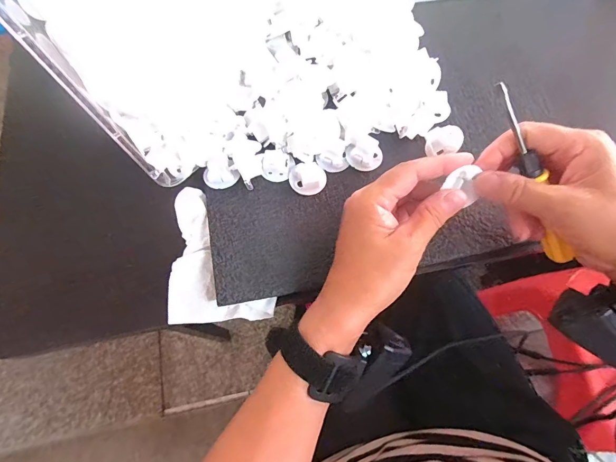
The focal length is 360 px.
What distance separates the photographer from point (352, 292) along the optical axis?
0.800 ft

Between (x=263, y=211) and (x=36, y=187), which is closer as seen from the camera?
(x=263, y=211)

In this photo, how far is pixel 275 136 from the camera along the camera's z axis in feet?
1.05

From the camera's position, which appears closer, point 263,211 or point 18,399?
point 263,211

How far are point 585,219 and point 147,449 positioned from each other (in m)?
1.14

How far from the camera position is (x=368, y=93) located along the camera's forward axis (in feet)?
1.07

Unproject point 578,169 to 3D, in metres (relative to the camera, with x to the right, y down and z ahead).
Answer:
(0.169, -0.038, 0.224)

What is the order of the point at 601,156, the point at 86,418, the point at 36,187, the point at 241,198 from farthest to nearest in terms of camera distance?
the point at 86,418, the point at 36,187, the point at 241,198, the point at 601,156

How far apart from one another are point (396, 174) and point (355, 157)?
0.273 feet

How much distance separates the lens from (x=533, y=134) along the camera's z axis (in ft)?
0.77

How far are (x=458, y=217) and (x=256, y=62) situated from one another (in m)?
0.24

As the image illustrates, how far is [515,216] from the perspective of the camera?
0.810ft

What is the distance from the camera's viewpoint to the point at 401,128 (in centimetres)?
32.9

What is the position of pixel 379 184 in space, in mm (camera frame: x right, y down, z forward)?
(49, -32, 248)

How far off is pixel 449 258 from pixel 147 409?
0.99m

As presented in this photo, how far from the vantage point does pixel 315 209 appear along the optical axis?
31.4cm

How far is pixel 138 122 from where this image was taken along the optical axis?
1.013ft

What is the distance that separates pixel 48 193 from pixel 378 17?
406mm

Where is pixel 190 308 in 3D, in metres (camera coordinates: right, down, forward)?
(-0.097, 0.064, 0.294)

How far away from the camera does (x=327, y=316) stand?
0.804 feet

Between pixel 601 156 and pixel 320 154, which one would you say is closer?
pixel 601 156

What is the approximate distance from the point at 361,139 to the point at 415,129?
5.1 centimetres

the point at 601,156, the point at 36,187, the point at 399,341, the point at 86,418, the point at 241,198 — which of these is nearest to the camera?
the point at 601,156
